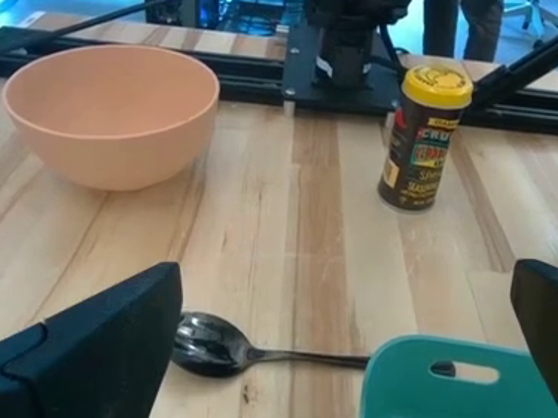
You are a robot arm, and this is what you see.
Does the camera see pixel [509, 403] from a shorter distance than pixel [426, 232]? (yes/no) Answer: Yes
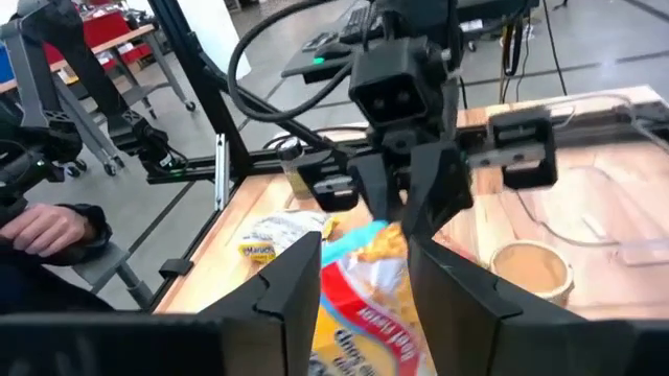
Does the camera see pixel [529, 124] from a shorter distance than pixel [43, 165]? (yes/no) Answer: Yes
